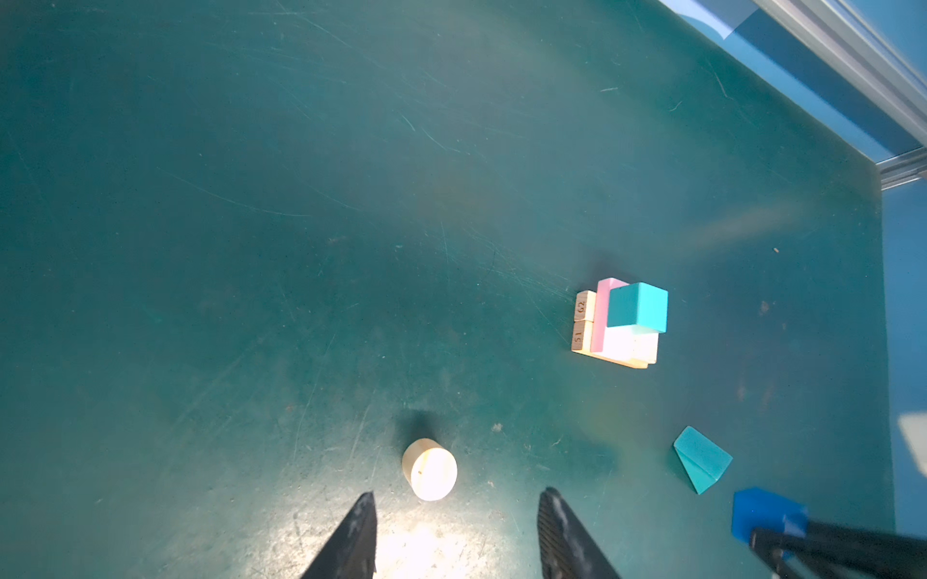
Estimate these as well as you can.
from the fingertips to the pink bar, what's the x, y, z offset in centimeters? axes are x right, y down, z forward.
(11.8, -4.6, 17.3)
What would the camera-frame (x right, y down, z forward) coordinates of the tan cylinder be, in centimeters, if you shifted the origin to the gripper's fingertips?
(-1.7, 3.7, 10.8)
